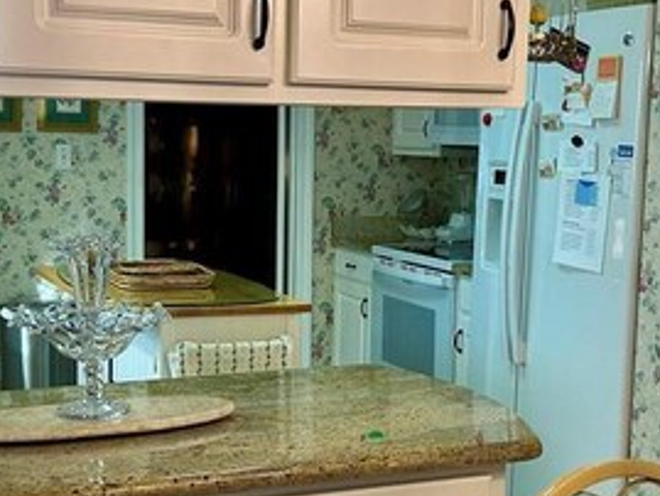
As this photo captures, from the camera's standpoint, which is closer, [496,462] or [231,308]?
[496,462]

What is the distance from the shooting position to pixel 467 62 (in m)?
2.02

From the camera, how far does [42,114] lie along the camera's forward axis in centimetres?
526

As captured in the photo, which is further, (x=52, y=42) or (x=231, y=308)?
(x=231, y=308)

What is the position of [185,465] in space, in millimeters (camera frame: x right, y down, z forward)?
(-228, 342, 1786)

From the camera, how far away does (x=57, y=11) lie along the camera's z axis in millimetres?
1735

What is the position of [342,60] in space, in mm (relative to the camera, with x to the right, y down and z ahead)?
(20, -312, 1919)

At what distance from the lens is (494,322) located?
3.94 metres

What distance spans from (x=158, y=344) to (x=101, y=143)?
209 cm

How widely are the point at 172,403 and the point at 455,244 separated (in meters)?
2.93

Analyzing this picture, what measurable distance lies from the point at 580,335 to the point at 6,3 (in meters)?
2.38

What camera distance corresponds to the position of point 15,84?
1724 millimetres

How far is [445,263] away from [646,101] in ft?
3.97

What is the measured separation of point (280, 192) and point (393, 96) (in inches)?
144

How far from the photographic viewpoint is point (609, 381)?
348 cm

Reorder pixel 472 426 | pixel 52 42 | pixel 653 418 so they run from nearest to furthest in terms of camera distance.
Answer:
pixel 52 42, pixel 472 426, pixel 653 418

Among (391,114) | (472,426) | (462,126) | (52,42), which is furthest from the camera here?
(391,114)

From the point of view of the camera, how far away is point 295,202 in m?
5.58

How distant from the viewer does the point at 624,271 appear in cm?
342

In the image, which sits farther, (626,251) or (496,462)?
(626,251)

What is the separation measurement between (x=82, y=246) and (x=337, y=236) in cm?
363

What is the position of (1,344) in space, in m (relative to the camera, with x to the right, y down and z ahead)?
(-1.52, 0.45, 5.28)

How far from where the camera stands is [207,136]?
5.84m
